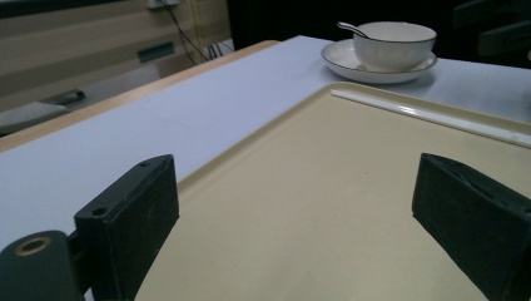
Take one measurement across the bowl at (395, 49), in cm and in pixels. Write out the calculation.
True size: about 10.3 cm
Opposite edges: (355, 46), (432, 46)
Apparent size = 432 - 355 = 77 px
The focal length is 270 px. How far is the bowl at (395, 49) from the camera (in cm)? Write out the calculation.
Depth = focal length * true size / apparent size = 270 * 10.3 / 77 = 36.1 cm
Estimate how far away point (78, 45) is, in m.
1.149
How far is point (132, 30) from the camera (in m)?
1.278
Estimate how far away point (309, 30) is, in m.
1.040
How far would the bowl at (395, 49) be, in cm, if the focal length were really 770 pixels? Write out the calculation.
Depth = focal length * true size / apparent size = 770 * 10.3 / 77 = 103.0 cm
